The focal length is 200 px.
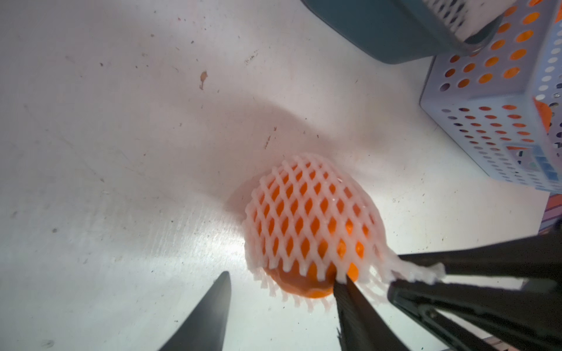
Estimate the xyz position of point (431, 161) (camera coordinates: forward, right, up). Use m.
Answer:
(0.238, 0.181, 0.013)

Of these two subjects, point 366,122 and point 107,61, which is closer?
point 107,61

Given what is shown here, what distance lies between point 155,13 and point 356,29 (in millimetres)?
128

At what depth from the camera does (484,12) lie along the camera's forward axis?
11.5cm

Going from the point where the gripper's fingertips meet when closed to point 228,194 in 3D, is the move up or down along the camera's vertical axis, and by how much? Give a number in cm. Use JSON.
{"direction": "up", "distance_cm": 3.6}

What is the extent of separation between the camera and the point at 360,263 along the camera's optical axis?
101 millimetres

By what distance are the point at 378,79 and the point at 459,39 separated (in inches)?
2.50

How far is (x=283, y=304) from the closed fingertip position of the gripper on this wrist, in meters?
0.098

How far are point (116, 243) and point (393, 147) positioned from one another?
0.789 feet

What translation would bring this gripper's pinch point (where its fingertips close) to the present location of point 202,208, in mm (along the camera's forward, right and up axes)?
(37, -53, 28)

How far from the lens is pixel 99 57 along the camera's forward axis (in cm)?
9.9

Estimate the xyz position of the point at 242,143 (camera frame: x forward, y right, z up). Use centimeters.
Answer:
(13.6, -2.7, 1.9)

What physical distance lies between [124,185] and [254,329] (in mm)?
144

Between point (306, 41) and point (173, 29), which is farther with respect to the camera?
point (306, 41)

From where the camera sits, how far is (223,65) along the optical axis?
124mm

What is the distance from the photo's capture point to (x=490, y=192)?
32.2 centimetres

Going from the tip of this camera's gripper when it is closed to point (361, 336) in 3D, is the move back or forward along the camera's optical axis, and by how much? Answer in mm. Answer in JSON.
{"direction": "back", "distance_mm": 30}

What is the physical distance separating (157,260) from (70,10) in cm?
13.0

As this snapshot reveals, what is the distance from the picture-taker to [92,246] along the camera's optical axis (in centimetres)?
11.0

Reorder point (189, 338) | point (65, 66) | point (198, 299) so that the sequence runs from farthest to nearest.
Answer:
1. point (198, 299)
2. point (65, 66)
3. point (189, 338)

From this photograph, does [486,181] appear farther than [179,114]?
Yes

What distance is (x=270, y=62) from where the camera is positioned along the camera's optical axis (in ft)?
0.447

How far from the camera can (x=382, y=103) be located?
7.43 inches

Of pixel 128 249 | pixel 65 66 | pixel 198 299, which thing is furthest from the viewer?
pixel 198 299

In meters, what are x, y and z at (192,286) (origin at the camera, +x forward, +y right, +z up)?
(0.137, -0.062, -0.075)

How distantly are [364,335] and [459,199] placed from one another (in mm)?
317

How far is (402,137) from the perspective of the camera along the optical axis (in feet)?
0.684
